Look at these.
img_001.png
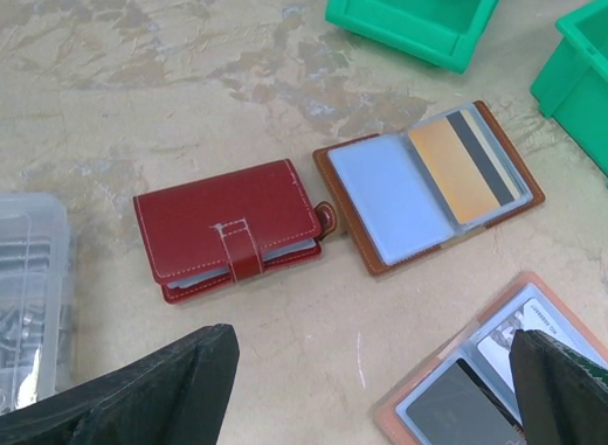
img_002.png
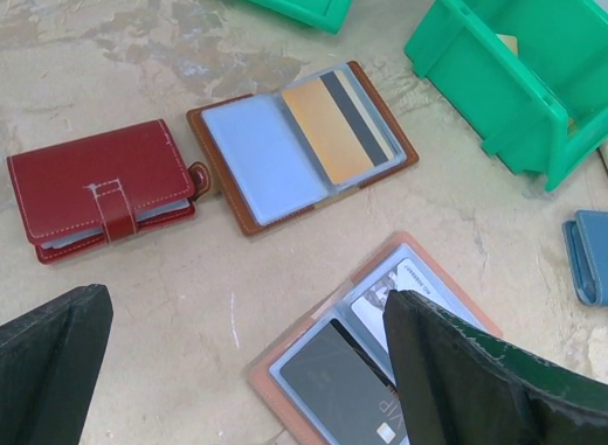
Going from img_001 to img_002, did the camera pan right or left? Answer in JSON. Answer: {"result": "right"}
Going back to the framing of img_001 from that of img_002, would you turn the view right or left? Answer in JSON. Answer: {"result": "left"}
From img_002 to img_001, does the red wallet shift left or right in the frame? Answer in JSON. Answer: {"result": "right"}
